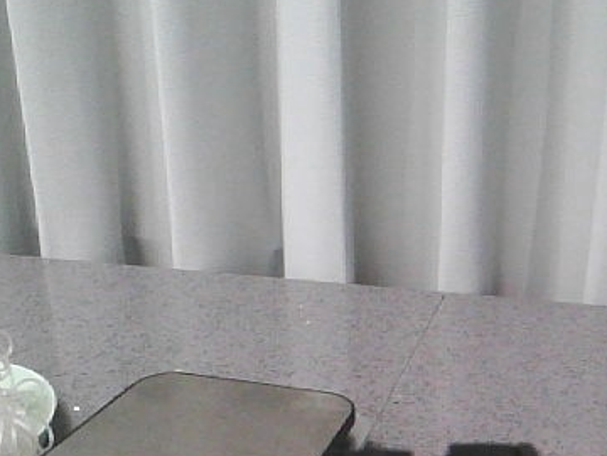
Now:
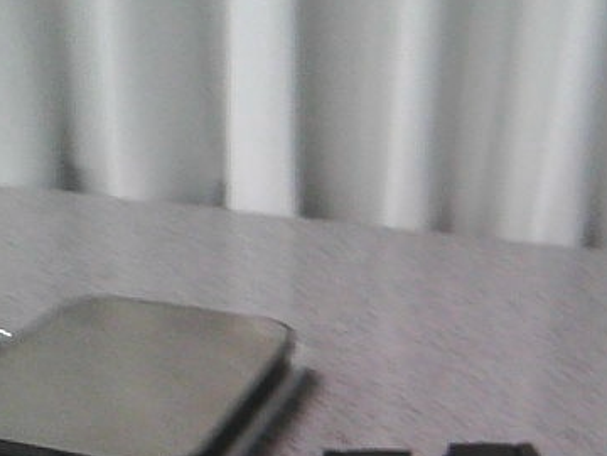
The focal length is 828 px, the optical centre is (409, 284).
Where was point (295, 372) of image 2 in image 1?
[358, 446]
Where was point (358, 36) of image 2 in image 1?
[409, 109]
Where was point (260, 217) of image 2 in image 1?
[316, 285]
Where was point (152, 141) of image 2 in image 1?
[212, 214]
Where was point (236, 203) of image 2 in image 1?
[293, 272]
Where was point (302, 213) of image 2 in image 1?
[356, 280]
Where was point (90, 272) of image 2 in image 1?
[155, 346]
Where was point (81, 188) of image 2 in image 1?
[144, 260]
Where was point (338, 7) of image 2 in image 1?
[389, 83]
